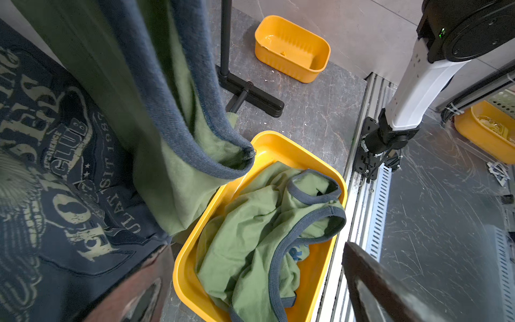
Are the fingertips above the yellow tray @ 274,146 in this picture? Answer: no
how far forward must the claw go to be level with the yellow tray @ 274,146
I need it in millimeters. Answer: 357 mm
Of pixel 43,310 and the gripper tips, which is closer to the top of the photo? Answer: the gripper tips
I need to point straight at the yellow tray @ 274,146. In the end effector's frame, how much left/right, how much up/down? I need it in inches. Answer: right: 1.8 in / down: 4.1 in
